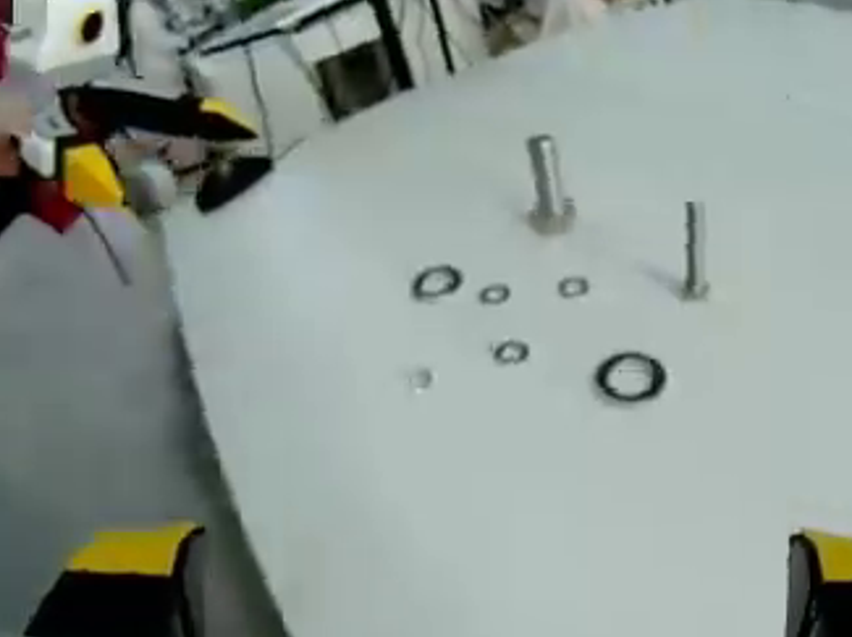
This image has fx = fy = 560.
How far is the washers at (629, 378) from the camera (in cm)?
27.2
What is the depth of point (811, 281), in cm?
27.6
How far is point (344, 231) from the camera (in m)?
0.47
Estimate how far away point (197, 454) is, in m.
0.30
